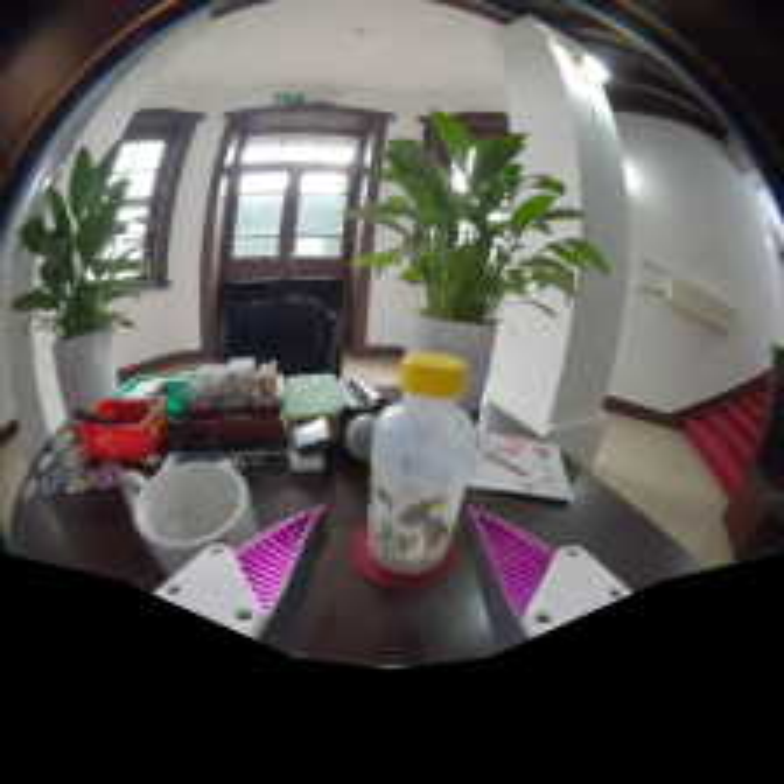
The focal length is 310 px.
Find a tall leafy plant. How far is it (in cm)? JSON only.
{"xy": [467, 250], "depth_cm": 38.6}
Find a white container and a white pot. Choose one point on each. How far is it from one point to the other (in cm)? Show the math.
White container: at (421, 453), depth ~ 17.7 cm
White pot: at (474, 344), depth ~ 46.4 cm
Gap across the image ~ 15.5 cm
Depth gap = 46.4 - 17.7 = 28.7 cm
Total distance = sqrt(gap across the image**2 + depth gap**2) = sqrt(15.5**2 + 28.7**2) = 32.6 cm
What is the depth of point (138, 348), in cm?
234.4
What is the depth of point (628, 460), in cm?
162.7
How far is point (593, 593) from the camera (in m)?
0.06
